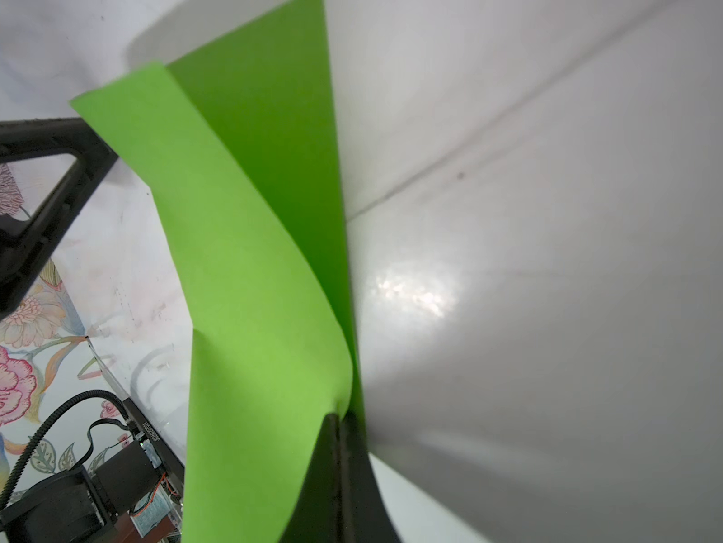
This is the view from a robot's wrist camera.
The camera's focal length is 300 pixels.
Looking at this photo, is the surface at (x=7, y=392) farther from the camera than the sheet located at (x=243, y=281)? -> Yes.
please estimate depth for the surface at (x=91, y=354) -> 56.7 cm.
Along the viewing direction, how far away is the surface at (x=163, y=445)? -> 38.3 cm.
What is the distance between the camera and the surface at (x=482, y=218)? -> 4.9 cm.
Is the surface at (x=63, y=22) in front of the surface at (x=691, y=38), as seen from the camera? -> No.
